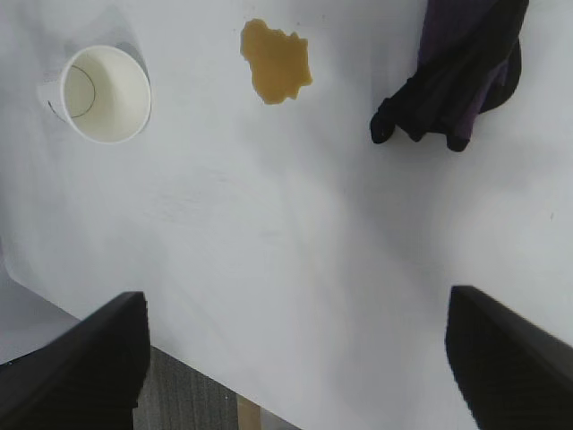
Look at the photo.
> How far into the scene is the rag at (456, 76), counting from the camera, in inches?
Approximately 9.4 in.
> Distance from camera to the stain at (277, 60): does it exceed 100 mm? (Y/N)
Y.
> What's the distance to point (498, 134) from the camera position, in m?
Approximately 0.259 m.
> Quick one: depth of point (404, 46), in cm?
Approximately 28.4 cm.
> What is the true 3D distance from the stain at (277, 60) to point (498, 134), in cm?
Approximately 16.5 cm.
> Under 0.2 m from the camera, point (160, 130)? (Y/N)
N.
